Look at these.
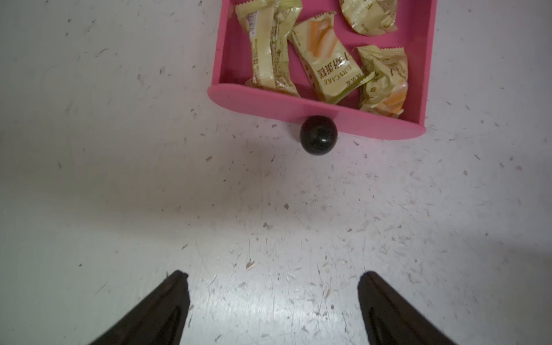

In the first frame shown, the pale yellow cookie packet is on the right.
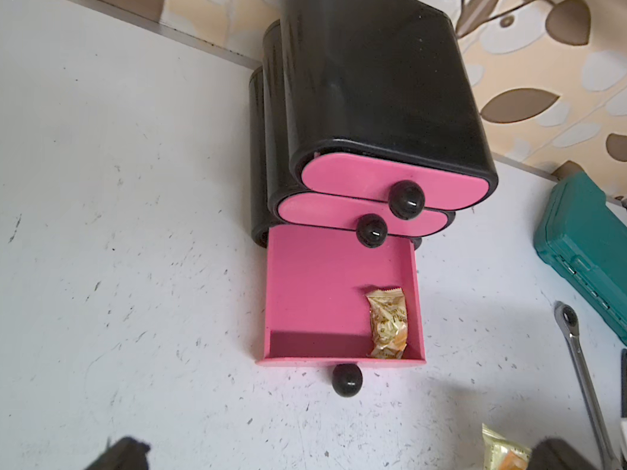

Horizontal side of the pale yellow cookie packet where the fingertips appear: left
